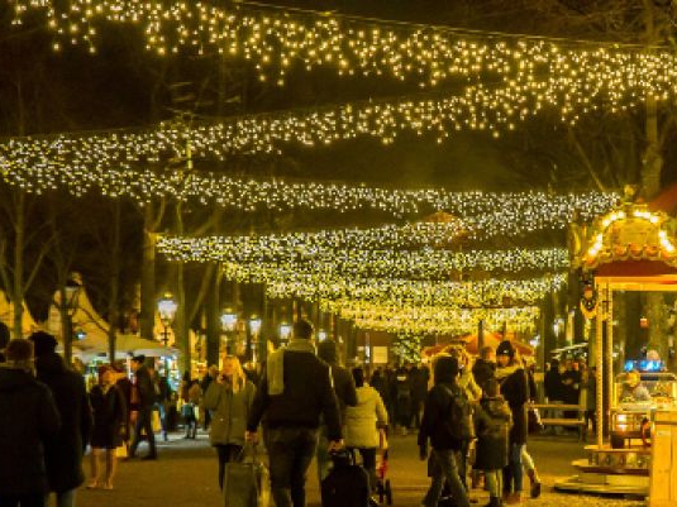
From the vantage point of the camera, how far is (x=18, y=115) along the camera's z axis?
3945 centimetres

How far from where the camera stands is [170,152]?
43209mm

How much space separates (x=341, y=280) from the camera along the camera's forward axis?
53625 mm

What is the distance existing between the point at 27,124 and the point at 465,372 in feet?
79.2

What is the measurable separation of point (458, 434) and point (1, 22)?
14.3 m

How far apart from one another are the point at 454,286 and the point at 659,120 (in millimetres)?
17909

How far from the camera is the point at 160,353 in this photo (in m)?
41.1

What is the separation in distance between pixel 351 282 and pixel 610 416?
3306 cm

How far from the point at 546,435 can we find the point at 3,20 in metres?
18.3

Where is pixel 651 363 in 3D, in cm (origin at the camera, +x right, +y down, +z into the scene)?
(618, 218, 3012)

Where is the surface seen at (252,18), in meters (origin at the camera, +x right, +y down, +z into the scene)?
(-1.02, -2.78, 17.97)

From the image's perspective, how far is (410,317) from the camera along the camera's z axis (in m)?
73.9

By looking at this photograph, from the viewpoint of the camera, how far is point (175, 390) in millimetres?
49926

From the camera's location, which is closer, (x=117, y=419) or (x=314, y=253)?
(x=117, y=419)

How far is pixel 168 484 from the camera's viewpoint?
2067cm

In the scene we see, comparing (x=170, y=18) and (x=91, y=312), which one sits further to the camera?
(x=91, y=312)

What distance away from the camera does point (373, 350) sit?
215 feet

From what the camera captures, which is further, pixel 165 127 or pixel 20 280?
pixel 20 280

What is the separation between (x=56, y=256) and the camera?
47.9 meters

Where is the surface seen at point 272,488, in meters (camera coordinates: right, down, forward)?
(-0.51, 1.81, 11.69)

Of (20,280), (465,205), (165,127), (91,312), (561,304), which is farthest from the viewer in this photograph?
(561,304)

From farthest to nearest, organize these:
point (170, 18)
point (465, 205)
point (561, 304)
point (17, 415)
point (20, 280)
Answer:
point (561, 304) → point (20, 280) → point (465, 205) → point (170, 18) → point (17, 415)

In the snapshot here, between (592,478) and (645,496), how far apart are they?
110cm
